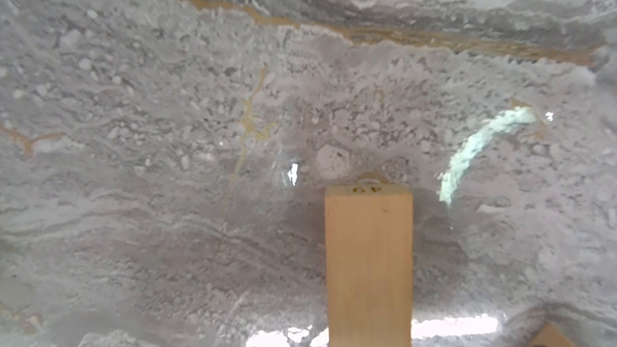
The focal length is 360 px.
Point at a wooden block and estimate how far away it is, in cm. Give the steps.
Location: (367, 210)
Edge pixels: (329, 319), (410, 318)
Size in the image = sqrt((410 - 329)^2 + (319 - 318)^2) = 81 px
True size ≈ 2.3 cm
Depth = focal length * true size / size in the image = 360 * 2.3 / 81 = 10.2 cm
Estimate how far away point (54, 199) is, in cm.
10.9
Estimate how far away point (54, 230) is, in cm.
11.1
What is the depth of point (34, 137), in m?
0.107
